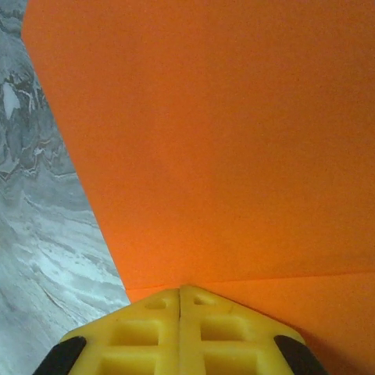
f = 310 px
Distance from camera to the orange paper at [223, 140]: does it exceed 17 centimetres? Reply YES or NO.
Answer: NO
The surface at [19, 206] and the orange paper at [223, 140]: distance in centimetres? Roughly is fine. Just the number.
Answer: 15
camera to the surface at [146, 76] distance pls
(Unit: centimetres) Roughly is fine. Just the number.
Answer: 9
The surface at [46, 74] closer than the surface at [233, 284]? Reply YES or NO.
Answer: NO
Please report how much more distance separates the camera from the surface at [19, 206] than from the surface at [241, 189]. (Unit: centimetres) Roughly is fine. Just the number.
Answer: 11
